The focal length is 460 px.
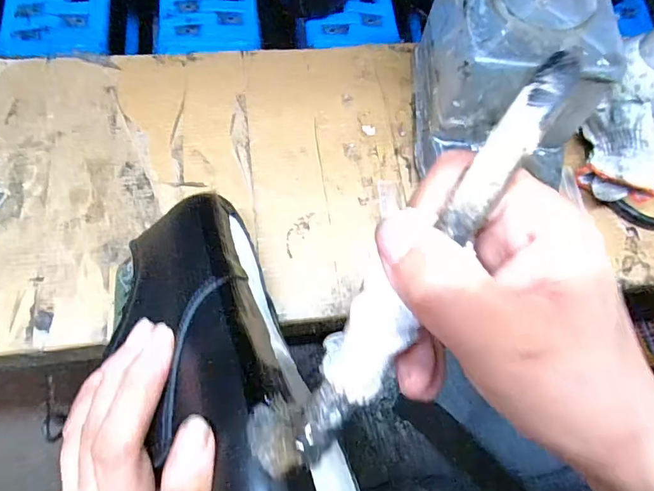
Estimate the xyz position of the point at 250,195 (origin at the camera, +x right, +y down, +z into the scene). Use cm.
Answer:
(-5.8, -3.8, 35.0)

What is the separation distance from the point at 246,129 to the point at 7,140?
179 mm

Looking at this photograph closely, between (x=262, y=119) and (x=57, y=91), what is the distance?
0.532 feet

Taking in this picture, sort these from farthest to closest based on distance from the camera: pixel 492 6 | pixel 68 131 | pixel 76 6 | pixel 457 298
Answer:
pixel 76 6 → pixel 68 131 → pixel 492 6 → pixel 457 298

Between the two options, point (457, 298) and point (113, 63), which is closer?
point (457, 298)

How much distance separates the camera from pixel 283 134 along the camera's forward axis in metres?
0.37

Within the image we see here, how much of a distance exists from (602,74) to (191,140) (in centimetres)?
28.7

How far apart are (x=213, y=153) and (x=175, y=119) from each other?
1.74 inches

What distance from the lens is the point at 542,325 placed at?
0.12 metres

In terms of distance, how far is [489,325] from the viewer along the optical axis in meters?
0.12

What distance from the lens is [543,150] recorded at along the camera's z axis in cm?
33.8

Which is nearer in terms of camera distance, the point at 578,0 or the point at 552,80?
the point at 552,80

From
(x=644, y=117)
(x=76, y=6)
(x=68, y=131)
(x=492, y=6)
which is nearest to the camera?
(x=492, y=6)

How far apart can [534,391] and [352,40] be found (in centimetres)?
39.3

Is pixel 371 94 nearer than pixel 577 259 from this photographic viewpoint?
No

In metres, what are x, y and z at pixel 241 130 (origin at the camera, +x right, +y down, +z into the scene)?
(-0.068, -0.092, 0.369)

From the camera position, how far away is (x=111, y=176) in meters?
0.35

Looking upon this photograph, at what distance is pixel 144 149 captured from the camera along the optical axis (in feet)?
1.18

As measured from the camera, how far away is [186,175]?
35.3cm

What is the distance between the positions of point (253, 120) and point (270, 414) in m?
0.27

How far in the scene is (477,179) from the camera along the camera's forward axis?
0.13 meters

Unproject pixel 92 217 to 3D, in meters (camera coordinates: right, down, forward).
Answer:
(-0.171, -0.021, 0.337)

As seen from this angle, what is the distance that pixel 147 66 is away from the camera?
384 millimetres
